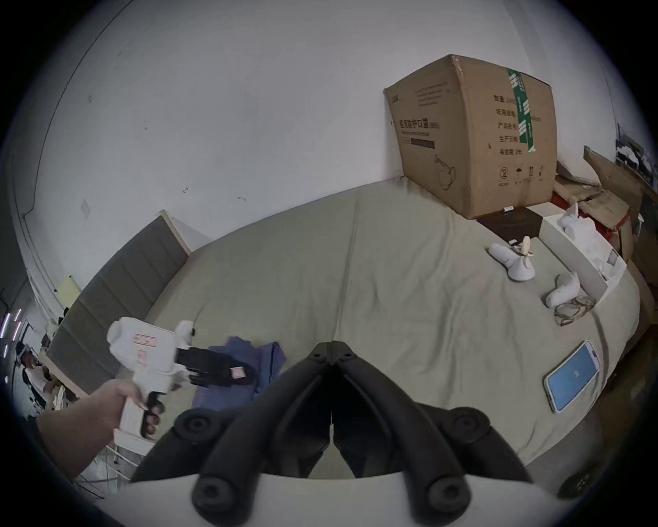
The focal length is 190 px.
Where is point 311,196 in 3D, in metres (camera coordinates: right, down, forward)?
(-0.100, -0.375, 1.044)

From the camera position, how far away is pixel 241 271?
669 mm

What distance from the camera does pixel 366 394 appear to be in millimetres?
63

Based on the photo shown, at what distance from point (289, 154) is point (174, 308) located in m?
0.911

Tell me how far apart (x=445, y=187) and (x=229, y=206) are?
1.110 meters

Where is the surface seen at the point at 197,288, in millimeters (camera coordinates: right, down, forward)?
(-547, 101, 691)

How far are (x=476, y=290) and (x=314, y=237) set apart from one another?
0.522 m

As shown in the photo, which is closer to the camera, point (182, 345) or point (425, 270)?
point (182, 345)

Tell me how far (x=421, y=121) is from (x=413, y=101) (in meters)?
0.089

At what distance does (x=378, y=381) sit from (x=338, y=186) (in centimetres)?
106.0

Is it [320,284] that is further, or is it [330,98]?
[330,98]

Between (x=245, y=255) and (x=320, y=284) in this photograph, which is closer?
(x=320, y=284)

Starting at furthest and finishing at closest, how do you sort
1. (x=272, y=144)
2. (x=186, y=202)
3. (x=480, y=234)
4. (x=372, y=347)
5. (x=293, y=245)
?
1. (x=186, y=202)
2. (x=272, y=144)
3. (x=293, y=245)
4. (x=480, y=234)
5. (x=372, y=347)

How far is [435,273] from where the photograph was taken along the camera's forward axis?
1.275 ft

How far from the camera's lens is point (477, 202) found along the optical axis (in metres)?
0.464

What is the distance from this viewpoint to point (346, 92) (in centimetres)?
71.1

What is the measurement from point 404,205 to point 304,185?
572 mm

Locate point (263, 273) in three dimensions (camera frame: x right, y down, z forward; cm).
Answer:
(-21.3, 3.2, 60.5)

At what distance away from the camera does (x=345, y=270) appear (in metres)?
0.493

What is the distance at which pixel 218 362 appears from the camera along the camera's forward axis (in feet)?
0.773

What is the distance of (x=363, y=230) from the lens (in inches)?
24.19

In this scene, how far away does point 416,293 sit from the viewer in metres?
0.367

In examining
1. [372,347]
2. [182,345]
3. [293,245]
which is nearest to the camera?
[182,345]
